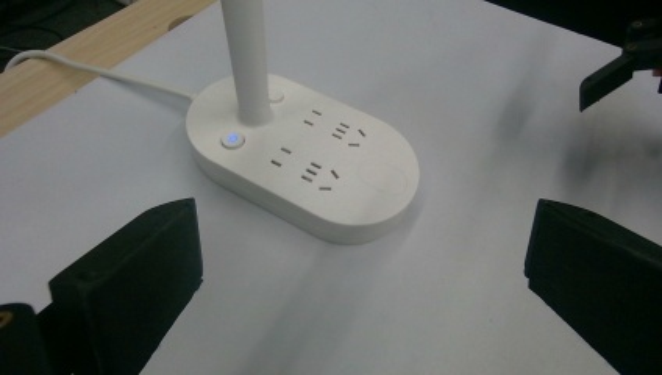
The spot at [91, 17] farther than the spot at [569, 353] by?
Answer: 121.6 centimetres
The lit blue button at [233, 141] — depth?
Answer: 23.7 centimetres
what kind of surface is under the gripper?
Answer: It's a plain white or pale grey tabletop.
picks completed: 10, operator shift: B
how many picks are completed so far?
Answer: 10 picks have been completed.
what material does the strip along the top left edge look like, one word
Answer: Wood
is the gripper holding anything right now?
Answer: No, nothing
